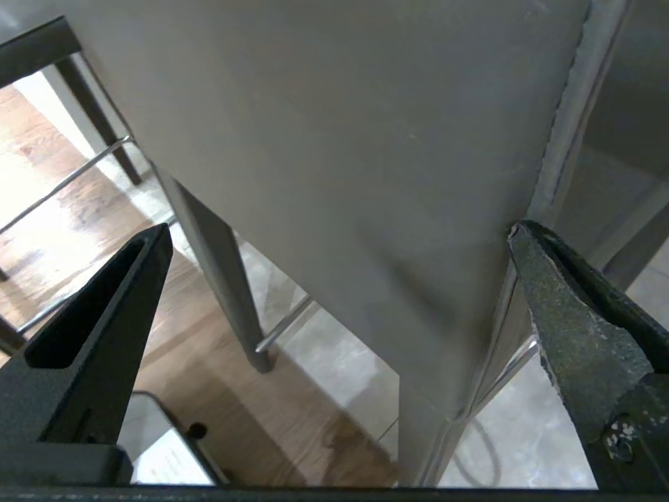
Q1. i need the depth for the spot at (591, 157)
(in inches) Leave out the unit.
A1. 11.2

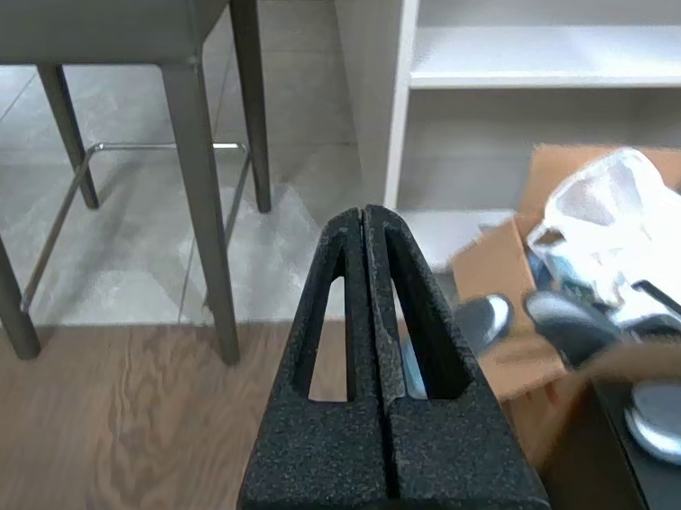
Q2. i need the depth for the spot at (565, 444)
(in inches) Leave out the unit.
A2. 29.6

